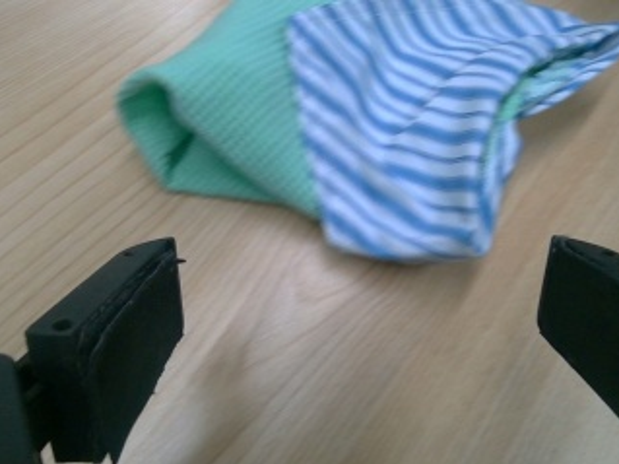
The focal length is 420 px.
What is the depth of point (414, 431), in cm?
12.2
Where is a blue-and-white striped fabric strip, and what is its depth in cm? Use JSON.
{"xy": [423, 72], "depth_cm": 16.6}
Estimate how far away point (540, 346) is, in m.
0.134
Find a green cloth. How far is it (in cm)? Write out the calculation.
Location: (206, 105)
Endpoints: (119, 98), (295, 106)
Span in pixels = sqrt((295 - 119)^2 + (106 - 98)^2) = 176 px
Real span: about 6.3 cm
Distance = focal length * real span / span in pixels = 420 * 6.3 / 176 = 15.0 cm
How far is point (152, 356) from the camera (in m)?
0.081
